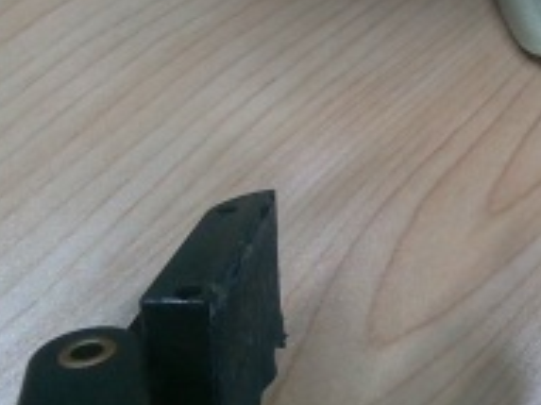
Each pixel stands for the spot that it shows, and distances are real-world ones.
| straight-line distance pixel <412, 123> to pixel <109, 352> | 9 cm |
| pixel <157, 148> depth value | 13 cm |
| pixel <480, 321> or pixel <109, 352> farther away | pixel <480, 321> |
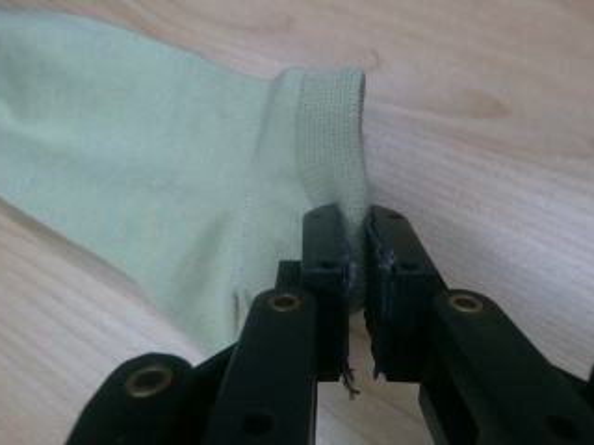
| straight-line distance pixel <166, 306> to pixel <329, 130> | 8 cm |
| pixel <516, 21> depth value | 15 cm |
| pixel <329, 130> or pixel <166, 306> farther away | pixel <166, 306> |
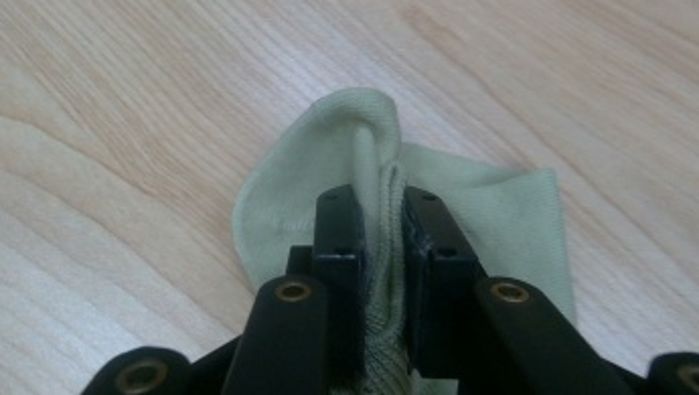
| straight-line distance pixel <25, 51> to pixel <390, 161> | 12 cm |
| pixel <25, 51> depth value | 13 cm |
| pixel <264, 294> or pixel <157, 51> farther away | pixel <157, 51> |
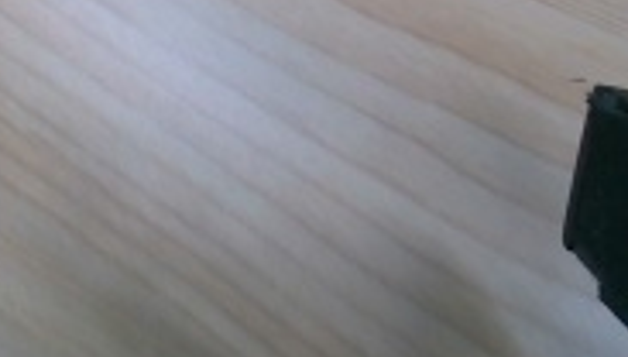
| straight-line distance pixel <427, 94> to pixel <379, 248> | 3 cm |
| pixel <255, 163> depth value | 13 cm |
